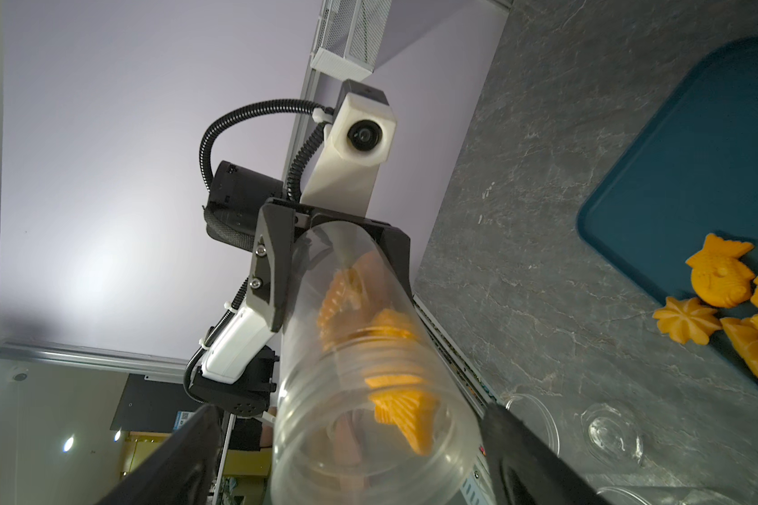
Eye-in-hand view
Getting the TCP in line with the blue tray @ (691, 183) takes 0.345 metres to the right and 0.009 metres up.
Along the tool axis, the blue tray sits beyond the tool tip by 0.244 metres.
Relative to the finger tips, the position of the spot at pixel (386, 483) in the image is lower.
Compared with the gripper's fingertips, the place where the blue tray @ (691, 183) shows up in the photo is higher.
